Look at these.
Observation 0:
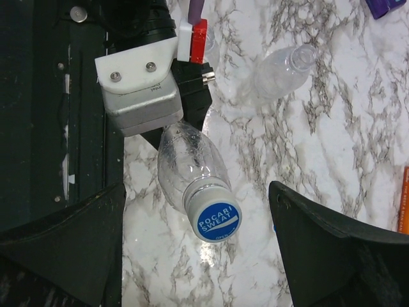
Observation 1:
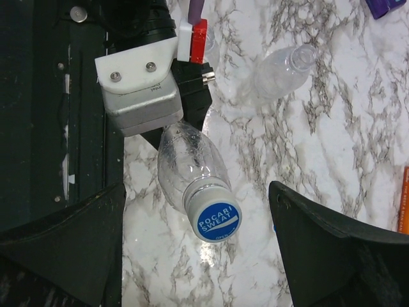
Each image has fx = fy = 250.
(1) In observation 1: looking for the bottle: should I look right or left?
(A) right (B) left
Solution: A
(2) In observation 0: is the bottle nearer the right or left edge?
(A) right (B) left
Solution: A
